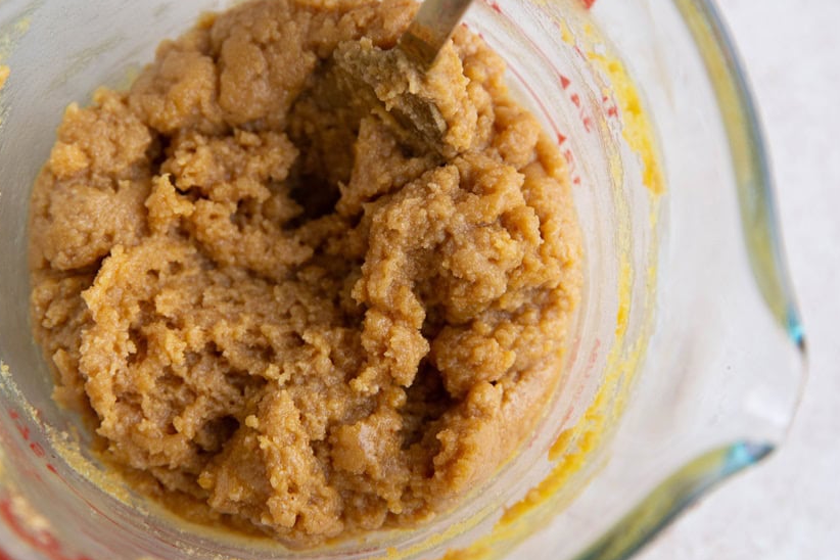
Seen from the camera, the peanut butter cookie dough at (302, 273) lies at a depth of 20cm.
